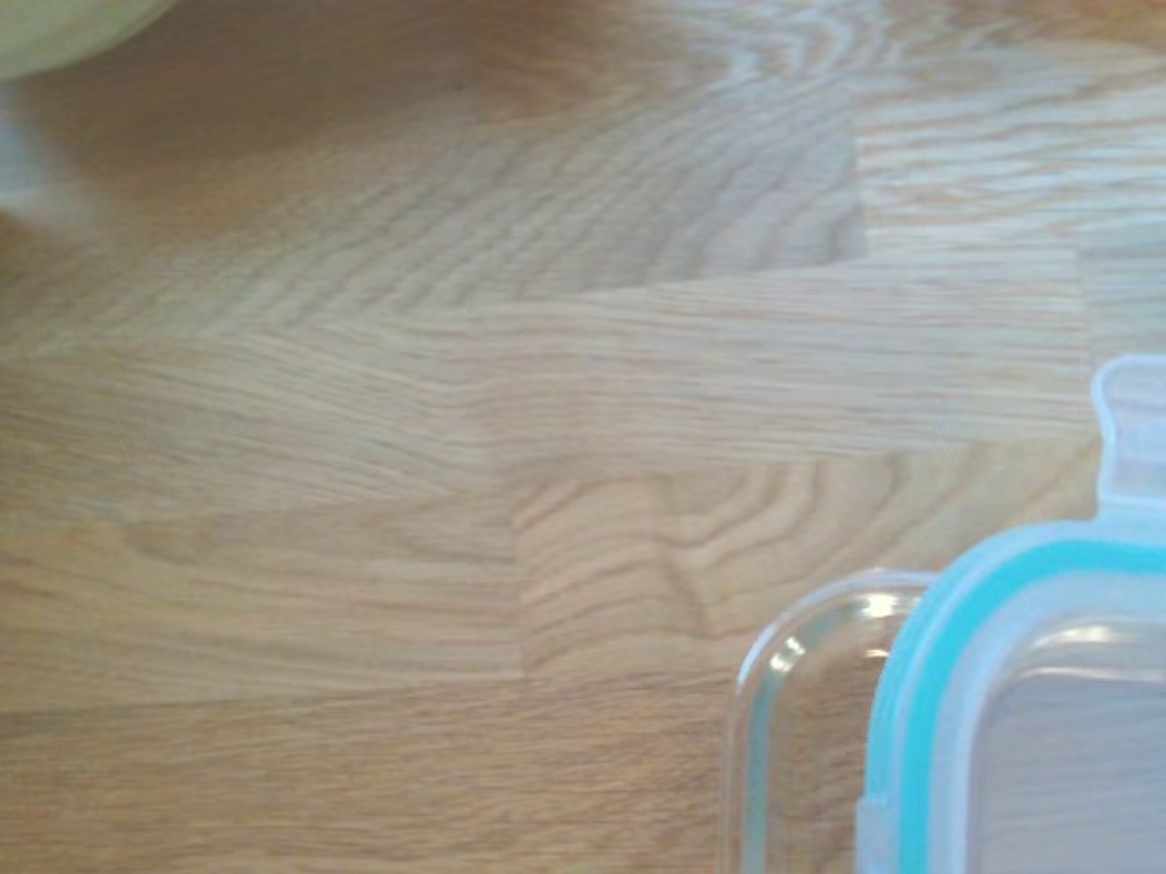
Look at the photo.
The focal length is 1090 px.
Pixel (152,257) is 0 centimetres above the tabletop.
